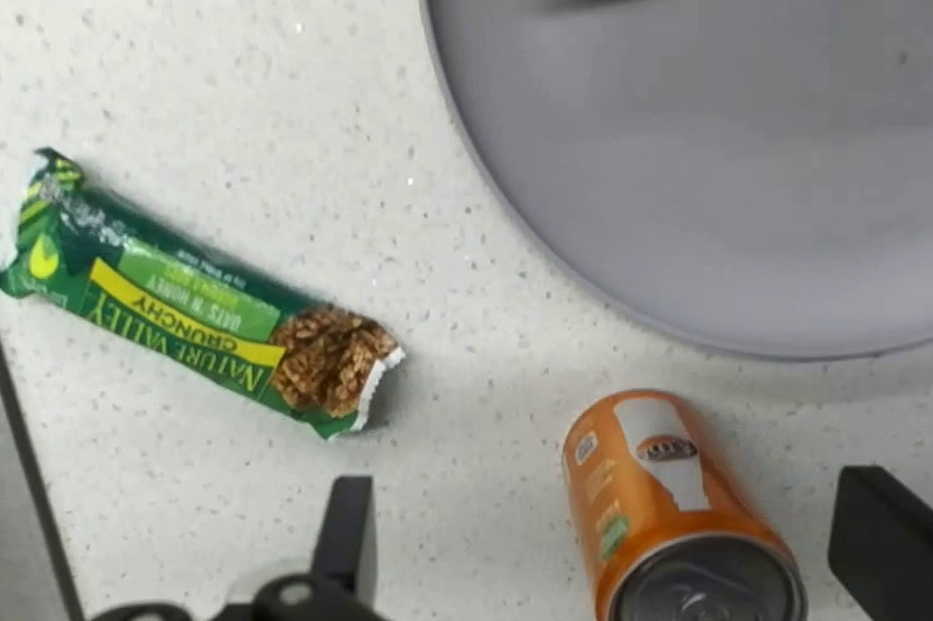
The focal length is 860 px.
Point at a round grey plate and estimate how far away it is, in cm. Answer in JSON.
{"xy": [817, 172], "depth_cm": 28.0}
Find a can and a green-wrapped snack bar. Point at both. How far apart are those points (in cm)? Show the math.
Can: pixel (698, 590), depth ≈ 23.0 cm
Green-wrapped snack bar: pixel (263, 339), depth ≈ 28.4 cm
Offset in the image plane ≈ 14.8 cm
Depth offset = 28.4 − 23.0 = 5.4 cm
Straight-line distance = √(offset in the image plane² + depth offset²) = √(14.8² + 5.4²) = 15.8 cm
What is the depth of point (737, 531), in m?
0.225
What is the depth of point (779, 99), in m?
0.273
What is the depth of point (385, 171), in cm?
28.6
